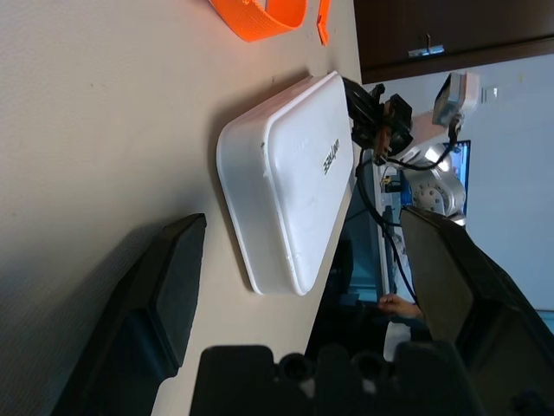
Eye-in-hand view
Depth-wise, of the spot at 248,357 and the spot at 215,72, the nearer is the spot at 248,357.
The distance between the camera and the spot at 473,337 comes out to 0.080 m.
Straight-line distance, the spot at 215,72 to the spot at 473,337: 0.139 m.
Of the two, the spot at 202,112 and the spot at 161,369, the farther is the spot at 202,112.
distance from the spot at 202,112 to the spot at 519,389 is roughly 0.136 m
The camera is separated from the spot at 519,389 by 0.068 m.
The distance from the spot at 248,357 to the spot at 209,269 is 0.092 m.
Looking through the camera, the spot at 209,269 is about 0.154 m away.
